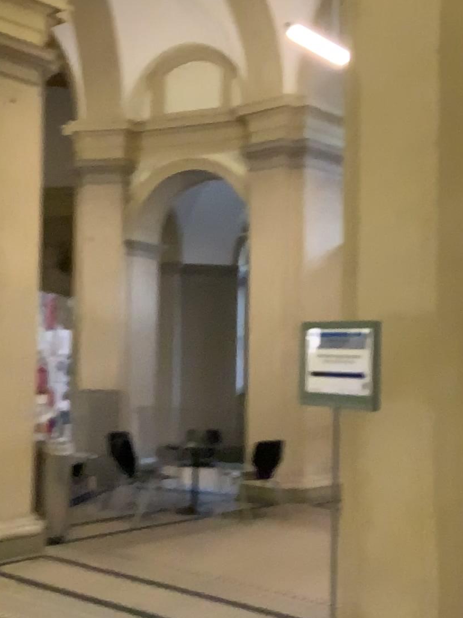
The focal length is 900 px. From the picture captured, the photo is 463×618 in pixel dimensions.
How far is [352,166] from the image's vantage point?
15.7 ft

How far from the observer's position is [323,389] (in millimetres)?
4171

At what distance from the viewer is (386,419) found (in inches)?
176

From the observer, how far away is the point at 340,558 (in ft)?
15.5

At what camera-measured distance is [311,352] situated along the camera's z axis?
4.24 metres

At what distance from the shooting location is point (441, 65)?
4.27 m

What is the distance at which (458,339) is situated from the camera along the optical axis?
4.18 m

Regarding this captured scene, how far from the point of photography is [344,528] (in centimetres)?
473
